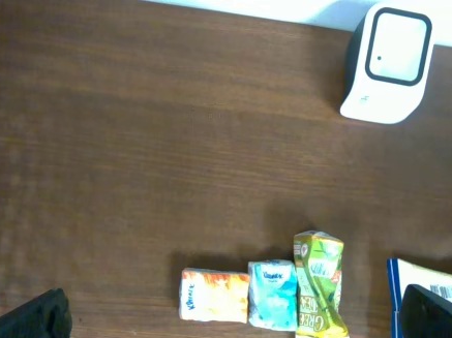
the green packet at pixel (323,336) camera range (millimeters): 347
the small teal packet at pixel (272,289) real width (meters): 0.051
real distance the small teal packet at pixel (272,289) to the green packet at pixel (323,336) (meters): 0.069
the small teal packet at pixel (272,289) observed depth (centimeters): 36.8
